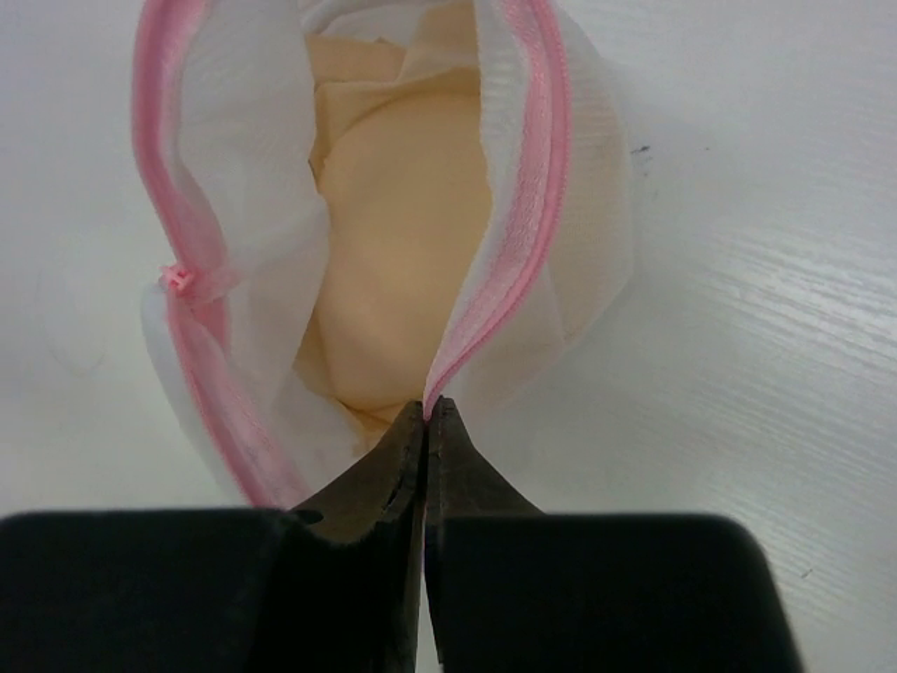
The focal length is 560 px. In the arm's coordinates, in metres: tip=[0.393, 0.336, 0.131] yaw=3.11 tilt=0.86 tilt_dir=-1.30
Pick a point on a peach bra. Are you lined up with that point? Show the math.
Peach bra: pixel (400, 211)
Going straight down, the gripper lands at: (513, 371)
Error right in the picture ≈ -0.035 m
Error up in the picture ≈ 0.065 m
Picture right, in the arm's axes = (cos(yaw), sin(yaw)) = (cos(3.11), sin(3.11)) = (-1.000, 0.032)
Picture up, in the arm's axes = (-sin(yaw), cos(yaw)) = (-0.032, -1.000)
Move = error right * picture right + error up * picture up = -0.035 * (-1.000, 0.032) + 0.065 * (-0.032, -1.000) = (0.033, -0.066) m
Target = tip + move = (0.393, 0.336) + (0.033, -0.066) = (0.426, 0.270) m
Distance to move = sqrt(0.033^2 + (-0.066)^2) = 0.074 m
Lined up (within 0.02 m)? 0.074 >= 0.02, so no
